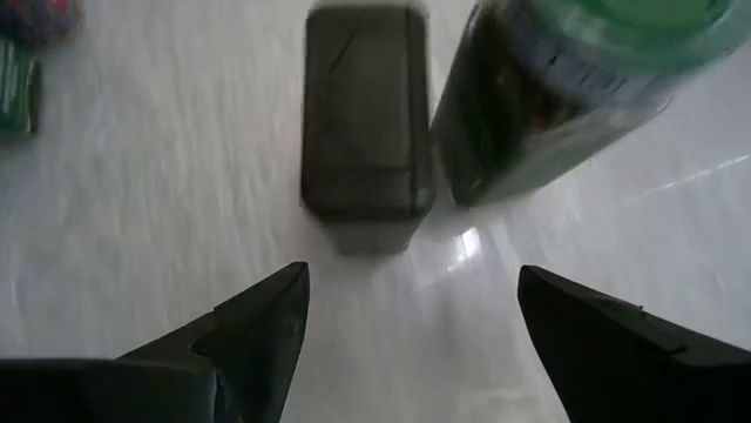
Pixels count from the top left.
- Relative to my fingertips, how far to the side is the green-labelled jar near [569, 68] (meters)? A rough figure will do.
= right: 0.03
